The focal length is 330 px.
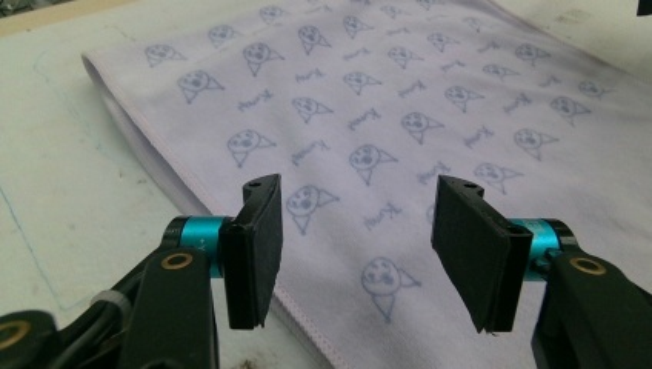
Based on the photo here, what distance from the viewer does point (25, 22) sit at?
28.9cm

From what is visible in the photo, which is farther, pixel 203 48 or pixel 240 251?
pixel 203 48

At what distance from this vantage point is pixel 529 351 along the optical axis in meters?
0.155

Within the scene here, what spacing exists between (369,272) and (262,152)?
0.336 feet

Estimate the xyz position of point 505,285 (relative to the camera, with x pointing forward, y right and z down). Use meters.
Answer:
(0.073, 0.039, 0.022)

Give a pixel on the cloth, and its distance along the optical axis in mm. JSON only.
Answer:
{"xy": [362, 146], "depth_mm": 227}

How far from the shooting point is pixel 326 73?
0.903 feet

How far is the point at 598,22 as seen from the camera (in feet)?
1.210

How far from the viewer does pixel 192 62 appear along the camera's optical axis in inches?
10.66

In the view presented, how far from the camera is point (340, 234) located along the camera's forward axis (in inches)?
7.31

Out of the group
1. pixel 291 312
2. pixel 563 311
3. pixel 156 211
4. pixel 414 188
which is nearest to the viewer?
pixel 563 311

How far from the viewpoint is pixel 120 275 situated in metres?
0.162

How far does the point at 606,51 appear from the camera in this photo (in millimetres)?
331

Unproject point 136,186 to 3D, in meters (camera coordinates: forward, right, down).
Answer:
(0.194, -0.111, 0.001)

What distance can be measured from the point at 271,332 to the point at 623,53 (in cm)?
42.0

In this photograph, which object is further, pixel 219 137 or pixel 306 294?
pixel 219 137

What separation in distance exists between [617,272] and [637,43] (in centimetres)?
41.9

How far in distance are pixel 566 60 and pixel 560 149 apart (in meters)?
0.133
